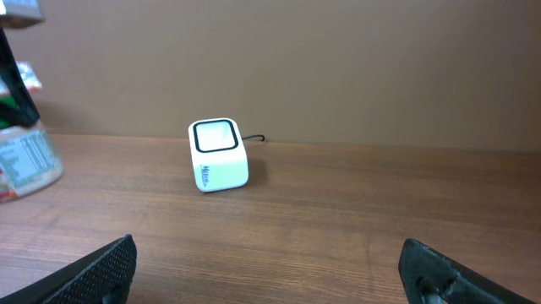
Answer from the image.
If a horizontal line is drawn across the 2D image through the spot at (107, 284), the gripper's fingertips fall above it.
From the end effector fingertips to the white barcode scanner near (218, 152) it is 37 cm.
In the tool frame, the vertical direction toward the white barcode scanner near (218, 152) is down.
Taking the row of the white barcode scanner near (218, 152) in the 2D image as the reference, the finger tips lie below it.
